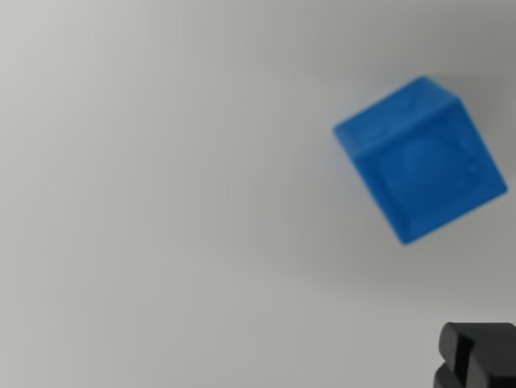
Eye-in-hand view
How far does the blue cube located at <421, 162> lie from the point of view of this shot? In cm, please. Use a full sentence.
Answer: From the viewpoint of this photo, the blue cube located at <421, 162> is 30.2 centimeters away.
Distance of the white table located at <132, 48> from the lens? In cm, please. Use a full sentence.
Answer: The white table located at <132, 48> appears at a camera distance of 33.7 centimeters.
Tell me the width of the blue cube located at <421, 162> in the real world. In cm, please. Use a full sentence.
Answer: The real width of the blue cube located at <421, 162> is roughly 5.4 centimeters.
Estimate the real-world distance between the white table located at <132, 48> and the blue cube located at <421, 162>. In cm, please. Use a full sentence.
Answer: The Euclidean distance from the white table located at <132, 48> to the blue cube located at <421, 162> measures 15.4 centimeters.
